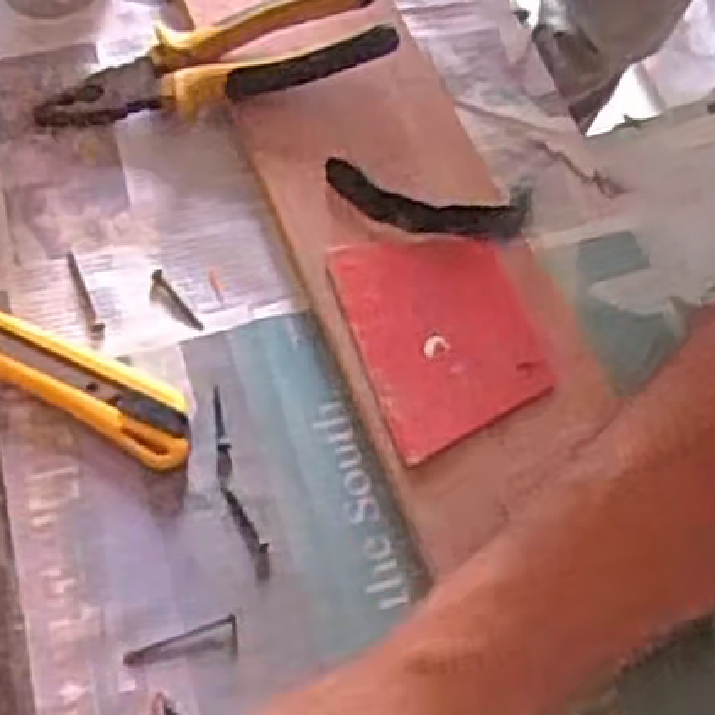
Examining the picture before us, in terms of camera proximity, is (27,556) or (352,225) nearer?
(27,556)

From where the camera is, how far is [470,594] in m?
0.361

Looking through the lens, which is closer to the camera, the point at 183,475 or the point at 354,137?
the point at 183,475

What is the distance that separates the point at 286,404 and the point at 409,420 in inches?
2.37

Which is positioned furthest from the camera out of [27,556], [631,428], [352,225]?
[352,225]

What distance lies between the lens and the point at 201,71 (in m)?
0.608

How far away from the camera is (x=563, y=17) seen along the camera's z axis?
3.764ft

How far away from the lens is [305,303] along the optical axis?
59.4cm

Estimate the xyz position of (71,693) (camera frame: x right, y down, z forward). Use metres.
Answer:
(-0.118, 0.137, 0.512)

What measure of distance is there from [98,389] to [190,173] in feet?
0.424

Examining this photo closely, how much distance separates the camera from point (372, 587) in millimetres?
545

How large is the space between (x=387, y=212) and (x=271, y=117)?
0.268ft

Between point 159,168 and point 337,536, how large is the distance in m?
0.208

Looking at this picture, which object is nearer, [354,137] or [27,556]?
[27,556]

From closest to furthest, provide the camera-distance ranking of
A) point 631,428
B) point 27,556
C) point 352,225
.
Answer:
point 631,428 → point 27,556 → point 352,225

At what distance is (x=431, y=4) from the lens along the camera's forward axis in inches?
26.85

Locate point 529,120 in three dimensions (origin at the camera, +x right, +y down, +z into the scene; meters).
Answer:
(0.094, -0.129, 0.651)

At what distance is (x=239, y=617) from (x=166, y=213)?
201mm

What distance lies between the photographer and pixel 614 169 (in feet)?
3.331

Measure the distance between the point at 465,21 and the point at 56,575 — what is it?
1.236 ft

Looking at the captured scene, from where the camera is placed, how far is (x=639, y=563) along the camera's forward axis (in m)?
0.377

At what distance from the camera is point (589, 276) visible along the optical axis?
2.012 ft

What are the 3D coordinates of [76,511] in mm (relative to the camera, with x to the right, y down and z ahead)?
(-125, 67, 543)
